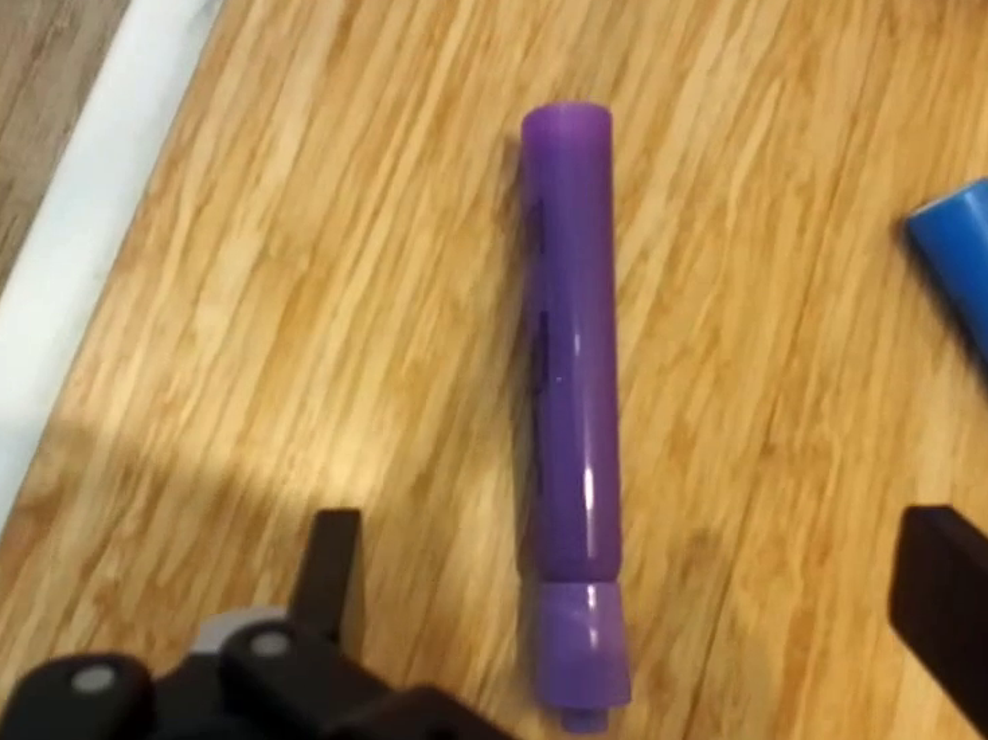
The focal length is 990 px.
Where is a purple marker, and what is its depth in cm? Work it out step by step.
Position in the image: (575, 391)
Opposite edges: (560, 102), (581, 730)
Size in the image = √((581 − 560)² + (730 − 102)²) = 628 px
Actual size ≈ 12.1 cm
Distance from the camera = focal length × actual size / size in the image = 990 × 12.1 / 628 = 19.1 cm
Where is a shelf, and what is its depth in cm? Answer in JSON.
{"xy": [167, 519], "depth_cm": 18.3}
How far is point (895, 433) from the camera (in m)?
0.225
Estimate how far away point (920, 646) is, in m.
0.151
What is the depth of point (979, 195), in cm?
21.5
